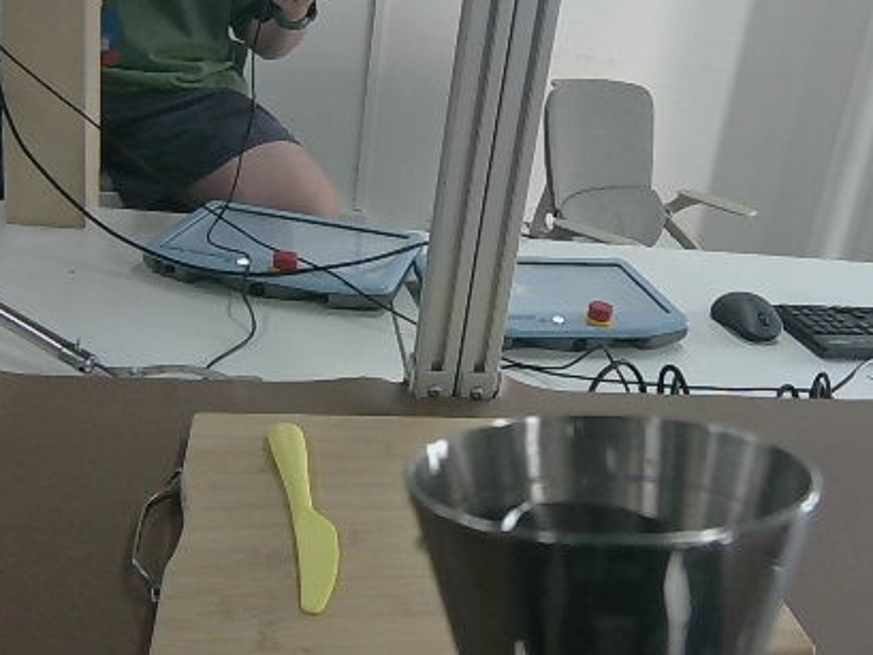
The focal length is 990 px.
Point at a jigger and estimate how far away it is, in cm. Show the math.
Location: (615, 551)
Edge pixels: (445, 605), (780, 605)
Span in the image = 780 - 445 = 335 px
Real span ≈ 6.5 cm
Depth = focal length · real span / span in the image = 990 · 6.5 / 335 = 19.2 cm
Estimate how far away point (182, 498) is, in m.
0.563
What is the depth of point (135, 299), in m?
1.079
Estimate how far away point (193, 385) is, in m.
0.710
